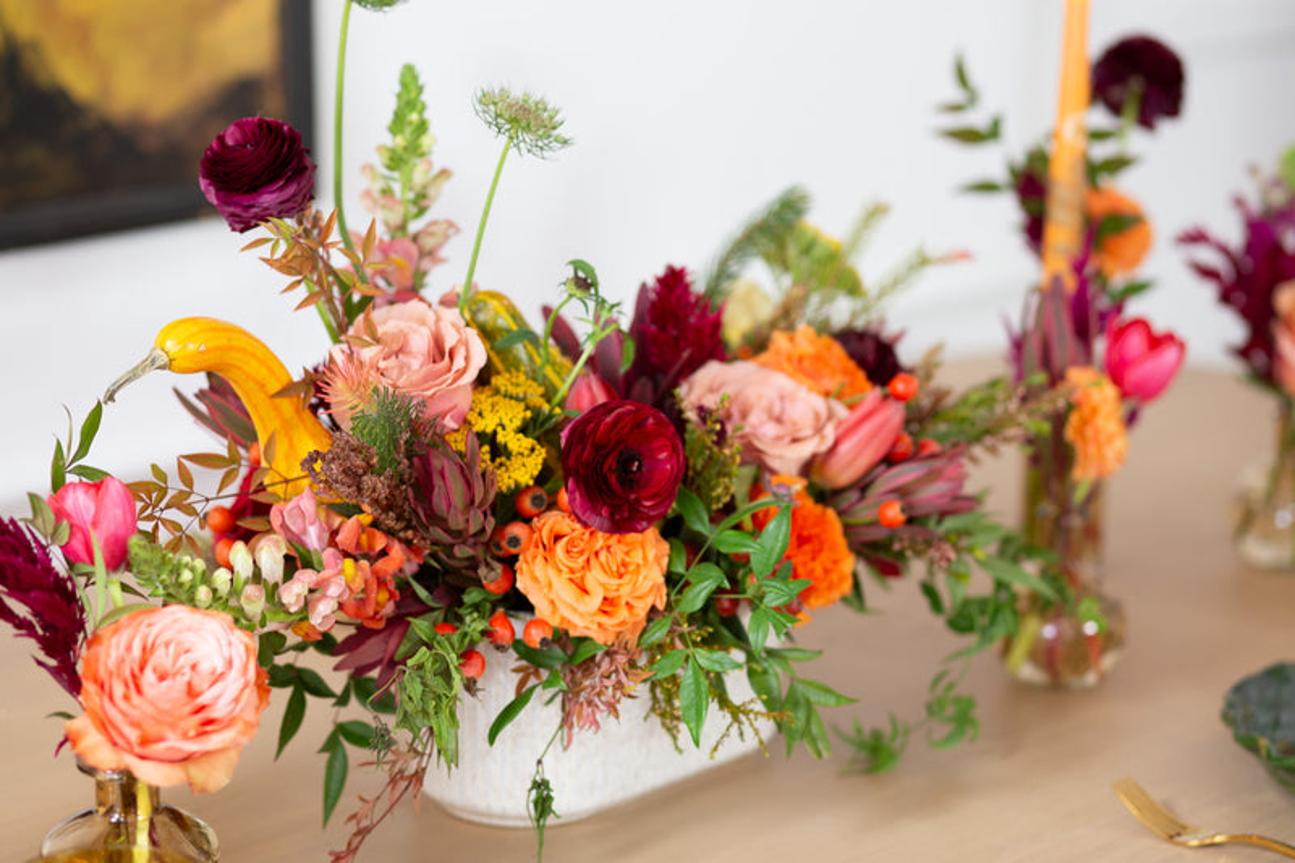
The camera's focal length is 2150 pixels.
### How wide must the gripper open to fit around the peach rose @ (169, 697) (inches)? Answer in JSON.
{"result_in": 3.3}

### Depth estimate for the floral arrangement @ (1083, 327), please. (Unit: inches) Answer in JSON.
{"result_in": 51.9}

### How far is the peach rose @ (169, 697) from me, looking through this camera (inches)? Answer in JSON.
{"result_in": 35.3}

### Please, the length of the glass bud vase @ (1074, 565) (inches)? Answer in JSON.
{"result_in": 5.4}

